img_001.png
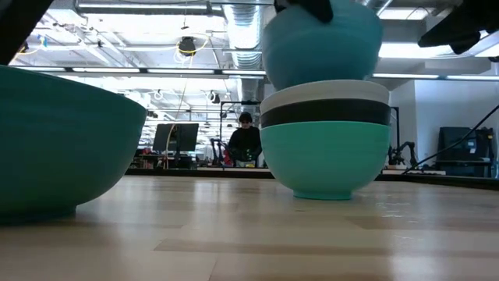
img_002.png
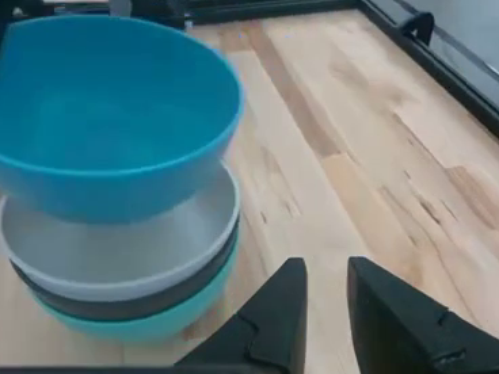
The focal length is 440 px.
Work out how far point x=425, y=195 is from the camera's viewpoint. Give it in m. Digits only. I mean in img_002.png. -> 0.446
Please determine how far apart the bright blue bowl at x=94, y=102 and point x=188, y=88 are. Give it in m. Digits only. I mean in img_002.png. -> 0.066
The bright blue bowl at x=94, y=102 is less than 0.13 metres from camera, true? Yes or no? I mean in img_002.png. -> no
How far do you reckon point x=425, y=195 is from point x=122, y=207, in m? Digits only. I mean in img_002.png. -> 0.338
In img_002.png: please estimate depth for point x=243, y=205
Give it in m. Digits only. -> 0.442
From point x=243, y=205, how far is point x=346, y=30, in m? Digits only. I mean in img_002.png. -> 0.436
